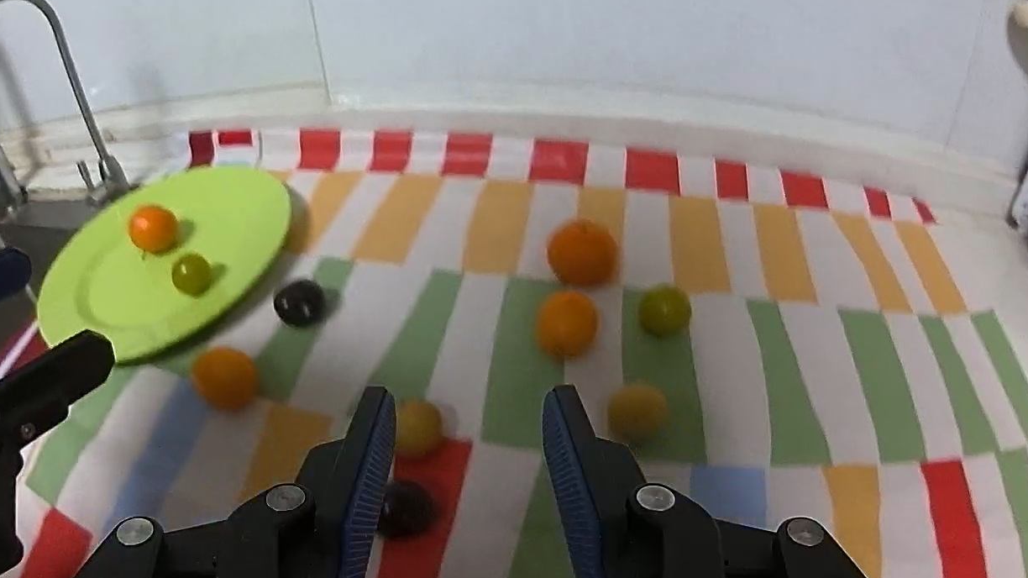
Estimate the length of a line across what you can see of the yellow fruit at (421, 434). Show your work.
Actual size ~ 2.7 cm
Endpoints: (421, 398), (421, 458)
Apparent size = 458 - 398 = 60 px
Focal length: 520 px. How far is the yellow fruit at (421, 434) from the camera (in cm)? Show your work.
Depth = focal length * actual size / apparent size = 520 * 2.7 / 60 = 23.4 cm
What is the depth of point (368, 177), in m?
0.418
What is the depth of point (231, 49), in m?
0.422
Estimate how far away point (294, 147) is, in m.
0.449
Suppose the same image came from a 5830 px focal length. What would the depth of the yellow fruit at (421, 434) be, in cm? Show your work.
Depth = focal length * actual size / apparent size = 5830 * 2.7 / 60 = 262.4 cm
